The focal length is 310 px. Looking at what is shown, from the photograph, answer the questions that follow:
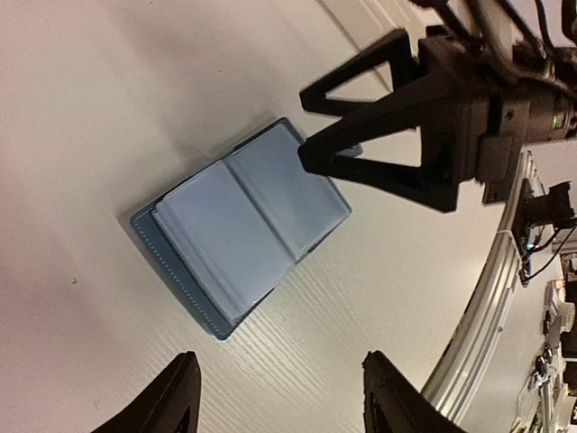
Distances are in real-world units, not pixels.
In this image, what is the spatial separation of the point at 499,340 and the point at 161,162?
55.9cm

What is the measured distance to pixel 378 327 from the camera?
281mm

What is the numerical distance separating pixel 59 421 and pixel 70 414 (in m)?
0.01

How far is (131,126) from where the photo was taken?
20.2 centimetres

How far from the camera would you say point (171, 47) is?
226 millimetres

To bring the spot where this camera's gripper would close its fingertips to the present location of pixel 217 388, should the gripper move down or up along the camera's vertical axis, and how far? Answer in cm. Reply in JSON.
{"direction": "down", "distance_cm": 7.8}

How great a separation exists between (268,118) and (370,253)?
6.28 inches

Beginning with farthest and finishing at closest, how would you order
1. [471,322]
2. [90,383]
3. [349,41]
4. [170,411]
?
[471,322] → [349,41] → [90,383] → [170,411]

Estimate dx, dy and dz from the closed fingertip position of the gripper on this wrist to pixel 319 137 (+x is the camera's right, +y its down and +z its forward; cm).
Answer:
(1.8, -8.7, 4.5)

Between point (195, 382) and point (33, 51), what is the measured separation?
0.26m

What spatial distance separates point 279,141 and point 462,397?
0.42 m

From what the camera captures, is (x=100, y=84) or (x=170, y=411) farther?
(x=100, y=84)

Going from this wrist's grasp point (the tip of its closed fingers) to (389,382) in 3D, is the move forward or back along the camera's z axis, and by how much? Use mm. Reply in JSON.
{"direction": "back", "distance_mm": 23}

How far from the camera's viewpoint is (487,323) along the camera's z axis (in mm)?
375

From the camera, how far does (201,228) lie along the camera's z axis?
204 millimetres

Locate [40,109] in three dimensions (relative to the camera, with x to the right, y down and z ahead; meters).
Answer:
(-0.175, -0.074, 0.169)

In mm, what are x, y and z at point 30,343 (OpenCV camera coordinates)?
(-165, 87, 143)

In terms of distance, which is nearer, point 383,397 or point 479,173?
point 383,397

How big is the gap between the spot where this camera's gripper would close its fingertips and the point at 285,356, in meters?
0.15

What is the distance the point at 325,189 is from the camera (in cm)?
25.7

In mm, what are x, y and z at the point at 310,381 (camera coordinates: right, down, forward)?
(26, 146, 236)

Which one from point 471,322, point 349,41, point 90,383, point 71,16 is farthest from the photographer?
point 471,322

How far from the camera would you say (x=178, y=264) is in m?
0.20

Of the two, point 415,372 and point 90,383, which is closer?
point 90,383

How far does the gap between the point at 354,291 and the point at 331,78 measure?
0.19 meters

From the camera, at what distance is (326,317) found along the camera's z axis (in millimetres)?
254

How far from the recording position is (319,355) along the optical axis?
0.801ft
